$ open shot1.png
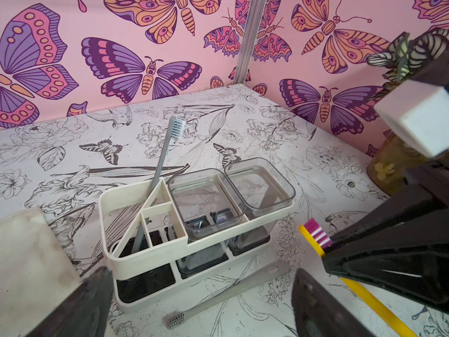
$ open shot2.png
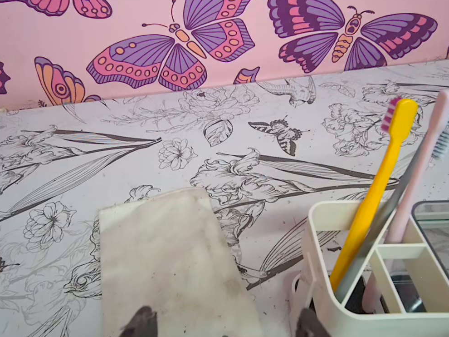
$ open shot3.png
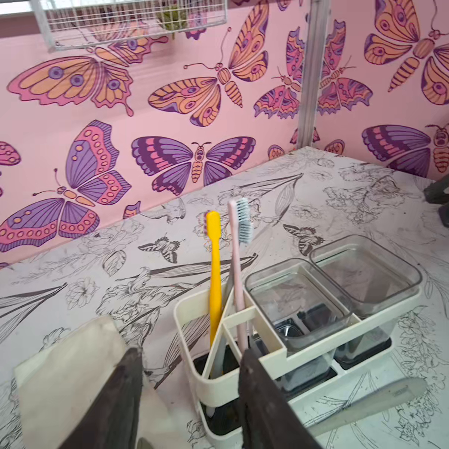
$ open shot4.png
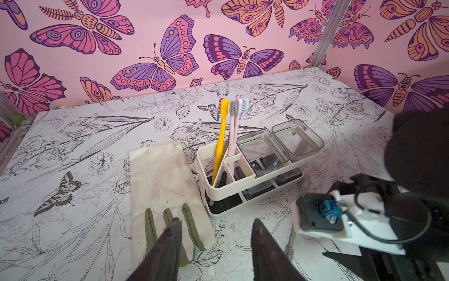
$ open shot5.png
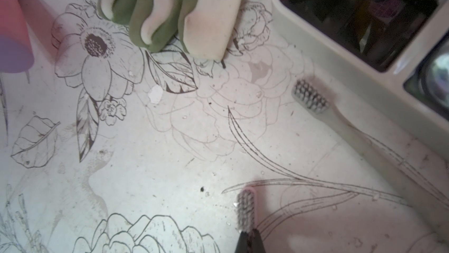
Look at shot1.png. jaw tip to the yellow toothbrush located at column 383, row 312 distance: 14 cm
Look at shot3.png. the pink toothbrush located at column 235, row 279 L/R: Right
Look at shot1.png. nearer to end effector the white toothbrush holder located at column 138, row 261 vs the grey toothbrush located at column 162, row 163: The white toothbrush holder
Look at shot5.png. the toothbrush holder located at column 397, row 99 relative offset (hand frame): Right by 6 cm, then up by 7 cm, then forward by 1 cm
